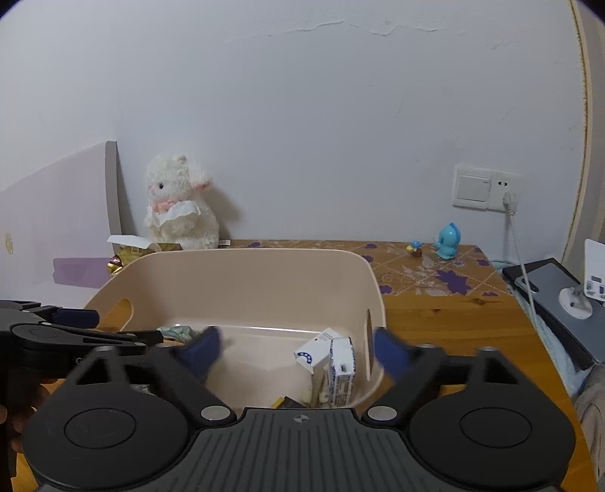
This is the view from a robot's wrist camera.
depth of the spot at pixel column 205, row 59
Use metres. 0.451m
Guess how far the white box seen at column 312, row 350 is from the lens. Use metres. 0.324m
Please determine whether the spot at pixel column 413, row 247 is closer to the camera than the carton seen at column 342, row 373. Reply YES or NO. NO
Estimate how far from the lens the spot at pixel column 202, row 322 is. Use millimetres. 381mm
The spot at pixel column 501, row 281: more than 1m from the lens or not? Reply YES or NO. NO
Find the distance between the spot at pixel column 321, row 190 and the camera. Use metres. 0.577m
